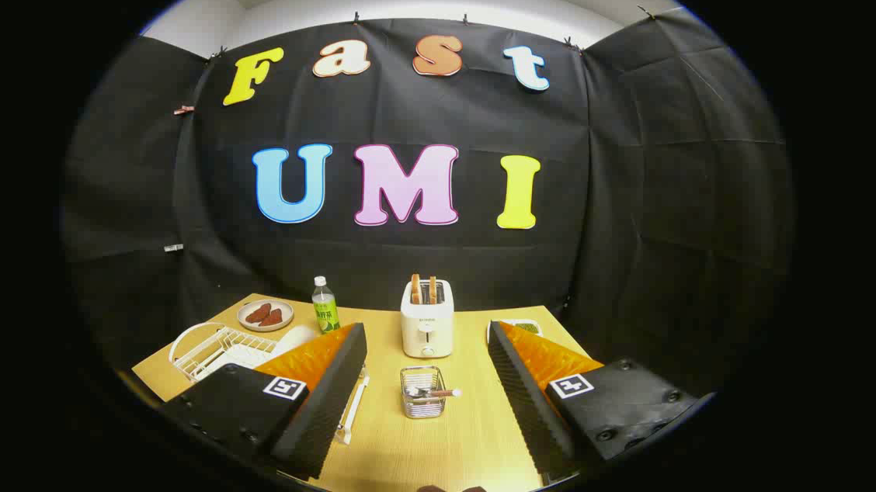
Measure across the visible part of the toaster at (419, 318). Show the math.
Physical size ≈ 11.0 cm
Opposite edges: (401, 318), (453, 318)
Apparent size = 453 - 401 = 52 px
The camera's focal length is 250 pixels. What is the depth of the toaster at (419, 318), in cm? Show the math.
Distance from the camera = focal length × physical size / apparent size = 250 × 11.0 / 52 = 52.9 cm
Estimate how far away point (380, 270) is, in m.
0.84
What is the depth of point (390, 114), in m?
0.79
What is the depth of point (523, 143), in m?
0.85
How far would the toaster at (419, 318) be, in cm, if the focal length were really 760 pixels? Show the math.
Distance from the camera = focal length × physical size / apparent size = 760 × 11.0 / 52 = 160.8 cm
